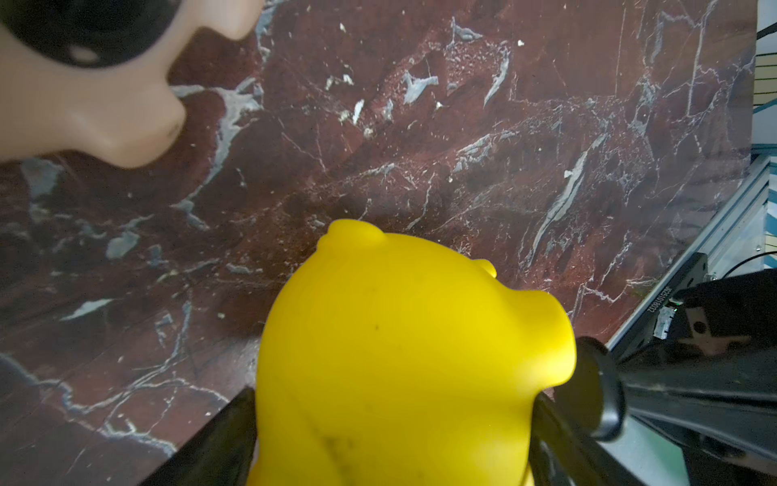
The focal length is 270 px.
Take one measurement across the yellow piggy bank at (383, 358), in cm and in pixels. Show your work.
Physical size ≈ 9.6 cm
Edge pixels: (260, 349), (571, 374)
Size in the image = sqrt((571 - 260)^2 + (374 - 349)^2) = 312 px
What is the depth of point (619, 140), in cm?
24.3
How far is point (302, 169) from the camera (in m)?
0.137
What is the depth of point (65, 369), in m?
0.112
